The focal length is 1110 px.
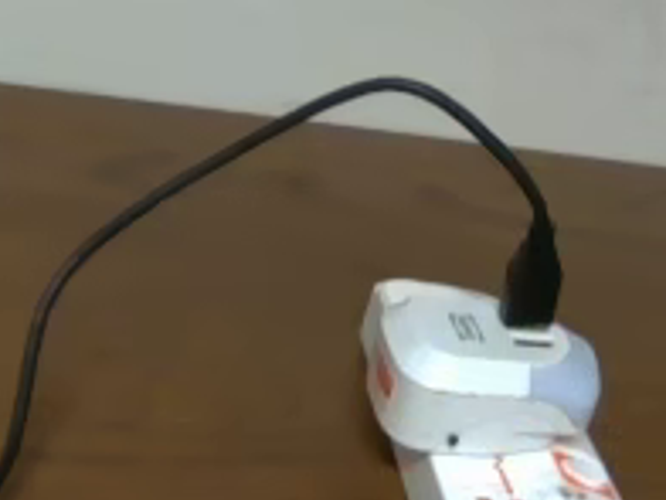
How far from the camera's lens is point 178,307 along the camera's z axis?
1.397ft

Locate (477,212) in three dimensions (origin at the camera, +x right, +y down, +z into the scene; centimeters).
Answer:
(6.7, -1.8, 54.7)

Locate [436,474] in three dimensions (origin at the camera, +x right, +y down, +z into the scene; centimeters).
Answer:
(3.0, 6.7, 33.5)

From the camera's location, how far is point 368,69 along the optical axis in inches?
23.89

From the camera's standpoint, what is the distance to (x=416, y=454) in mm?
353

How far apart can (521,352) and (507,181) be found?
0.25 meters

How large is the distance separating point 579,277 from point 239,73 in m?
0.21

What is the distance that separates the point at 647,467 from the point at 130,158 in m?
0.27

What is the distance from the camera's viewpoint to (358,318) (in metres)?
0.45

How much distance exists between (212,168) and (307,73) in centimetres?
11.2

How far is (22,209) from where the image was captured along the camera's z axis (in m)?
0.47

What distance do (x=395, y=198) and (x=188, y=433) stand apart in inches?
8.31

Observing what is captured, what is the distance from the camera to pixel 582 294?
50.7 centimetres

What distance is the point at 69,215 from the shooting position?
0.47 meters

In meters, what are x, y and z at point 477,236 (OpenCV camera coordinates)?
(0.064, -0.006, 0.522)

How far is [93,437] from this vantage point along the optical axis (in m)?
0.35

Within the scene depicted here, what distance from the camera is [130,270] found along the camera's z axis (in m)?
0.44
